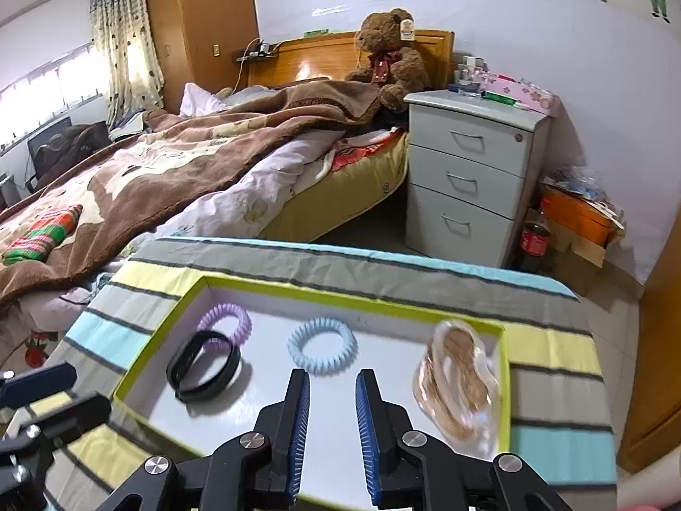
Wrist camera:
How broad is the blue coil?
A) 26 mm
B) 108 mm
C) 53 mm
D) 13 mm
C
